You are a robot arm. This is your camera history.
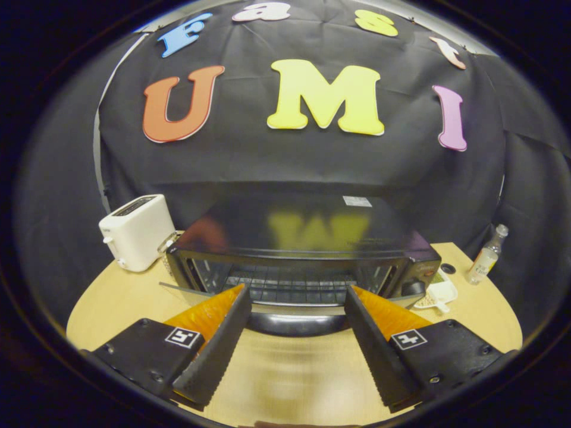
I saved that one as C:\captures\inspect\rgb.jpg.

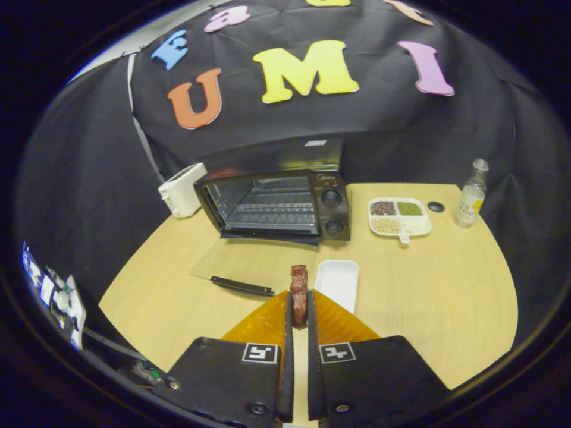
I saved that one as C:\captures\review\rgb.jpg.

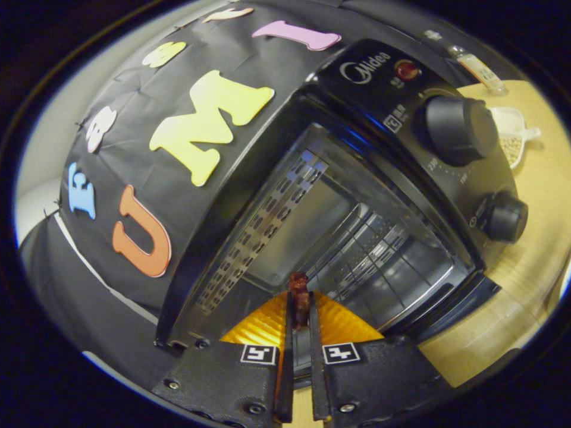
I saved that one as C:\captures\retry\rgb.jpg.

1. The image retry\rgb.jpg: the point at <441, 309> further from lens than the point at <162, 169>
No
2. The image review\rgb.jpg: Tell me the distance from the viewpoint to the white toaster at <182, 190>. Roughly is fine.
Approximately 26 inches
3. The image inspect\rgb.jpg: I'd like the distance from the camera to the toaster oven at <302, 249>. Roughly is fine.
Approximately 8 inches
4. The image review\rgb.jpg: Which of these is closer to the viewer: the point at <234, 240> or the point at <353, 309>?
The point at <353, 309>
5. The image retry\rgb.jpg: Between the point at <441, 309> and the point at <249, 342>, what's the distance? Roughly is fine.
Approximately 5 inches
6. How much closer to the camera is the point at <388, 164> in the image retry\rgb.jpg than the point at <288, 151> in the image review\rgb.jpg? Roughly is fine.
15 inches
